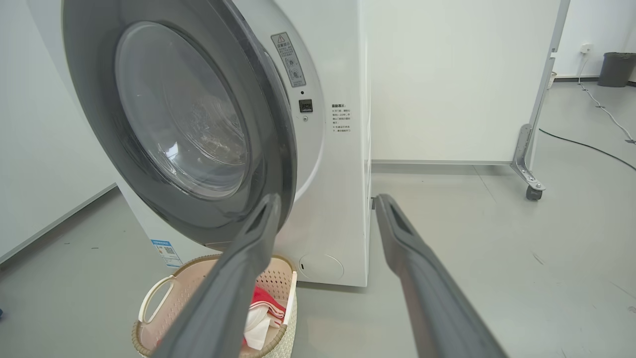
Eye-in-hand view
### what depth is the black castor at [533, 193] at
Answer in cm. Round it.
79 cm.

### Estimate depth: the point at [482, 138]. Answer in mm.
893 mm.

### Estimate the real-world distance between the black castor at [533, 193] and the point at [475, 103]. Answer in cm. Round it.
36 cm.

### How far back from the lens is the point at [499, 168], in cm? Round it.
102 cm.

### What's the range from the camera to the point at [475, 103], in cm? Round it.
83 cm.

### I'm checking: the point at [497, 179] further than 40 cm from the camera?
Yes.

